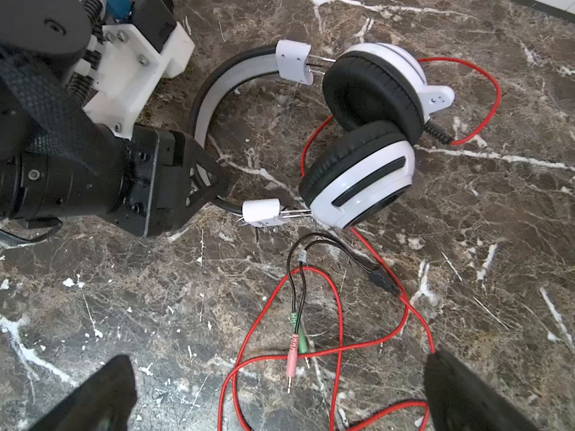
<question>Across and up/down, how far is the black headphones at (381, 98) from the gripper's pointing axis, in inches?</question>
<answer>right by 3.2 in / up by 1.8 in</answer>
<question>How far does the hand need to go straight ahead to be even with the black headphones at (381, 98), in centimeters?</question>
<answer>around 18.3 cm</answer>
